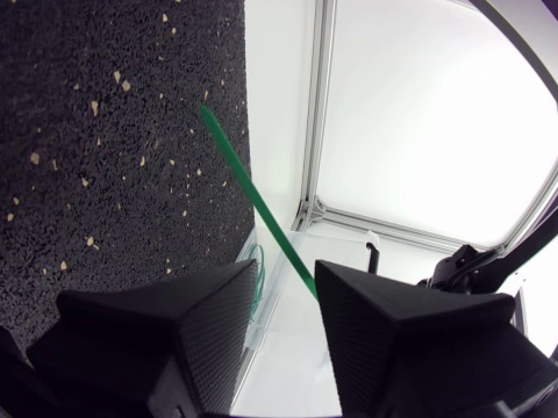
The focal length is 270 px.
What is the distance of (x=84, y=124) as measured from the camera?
9.5 cm

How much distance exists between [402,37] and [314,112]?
0.924 feet

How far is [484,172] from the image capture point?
566mm

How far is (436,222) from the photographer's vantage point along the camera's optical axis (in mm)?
745

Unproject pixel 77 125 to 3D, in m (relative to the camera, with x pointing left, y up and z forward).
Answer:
(0.094, 0.037, 0.092)

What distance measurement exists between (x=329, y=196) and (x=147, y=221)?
0.713 metres

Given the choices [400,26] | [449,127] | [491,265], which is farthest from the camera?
[449,127]

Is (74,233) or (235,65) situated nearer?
(74,233)

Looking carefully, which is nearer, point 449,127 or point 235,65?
point 235,65

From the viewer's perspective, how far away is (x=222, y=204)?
27.1 cm

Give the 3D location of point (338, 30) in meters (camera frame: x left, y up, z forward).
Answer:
(-0.129, 0.392, 0.476)

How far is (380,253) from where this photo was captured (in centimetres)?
78.4

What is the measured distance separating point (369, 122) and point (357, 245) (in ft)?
1.298

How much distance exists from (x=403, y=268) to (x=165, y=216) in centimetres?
75.2

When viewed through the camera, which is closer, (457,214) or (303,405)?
(303,405)

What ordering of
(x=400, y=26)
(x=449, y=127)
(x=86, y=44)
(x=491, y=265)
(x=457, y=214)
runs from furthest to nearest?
(x=457, y=214), (x=449, y=127), (x=400, y=26), (x=491, y=265), (x=86, y=44)

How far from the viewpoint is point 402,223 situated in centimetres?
80.0

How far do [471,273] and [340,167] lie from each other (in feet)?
1.717

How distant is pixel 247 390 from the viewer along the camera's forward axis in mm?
506

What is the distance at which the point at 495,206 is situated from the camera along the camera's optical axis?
0.614 m

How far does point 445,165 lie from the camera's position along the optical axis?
1.987 feet

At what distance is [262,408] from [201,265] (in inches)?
17.99

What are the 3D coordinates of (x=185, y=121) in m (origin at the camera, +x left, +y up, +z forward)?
(0.067, 0.062, 0.174)
